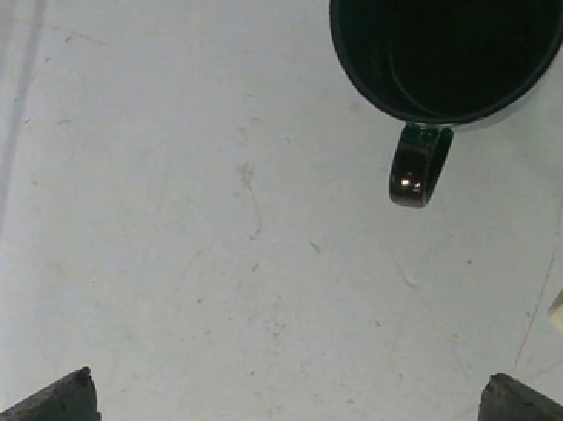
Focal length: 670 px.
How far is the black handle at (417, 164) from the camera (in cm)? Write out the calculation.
Actual size ~ 2.1 cm
Edges: (393, 156), (440, 172)
Size in pixels = sqrt((440 - 393)**2 + (172 - 156)**2) = 50 px
Distance = focal length * actual size / size in pixels = 670 * 2.1 / 50 = 28.1 cm
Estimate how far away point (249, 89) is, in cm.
36.0
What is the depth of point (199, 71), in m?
0.367
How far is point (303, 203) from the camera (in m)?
0.362
